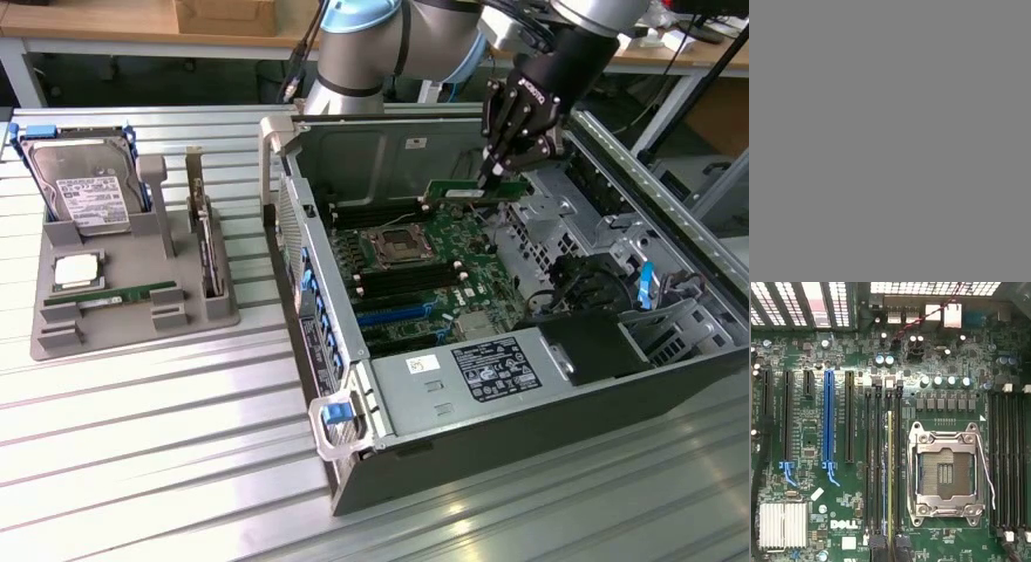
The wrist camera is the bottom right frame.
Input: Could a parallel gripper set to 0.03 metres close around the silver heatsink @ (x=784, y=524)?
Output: no
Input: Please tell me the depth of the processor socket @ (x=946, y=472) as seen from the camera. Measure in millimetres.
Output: roughly 327 millimetres
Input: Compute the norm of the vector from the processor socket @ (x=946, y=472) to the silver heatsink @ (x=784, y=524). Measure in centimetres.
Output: roughly 16.5 centimetres
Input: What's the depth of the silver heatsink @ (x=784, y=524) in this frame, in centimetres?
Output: roughly 31.7 centimetres
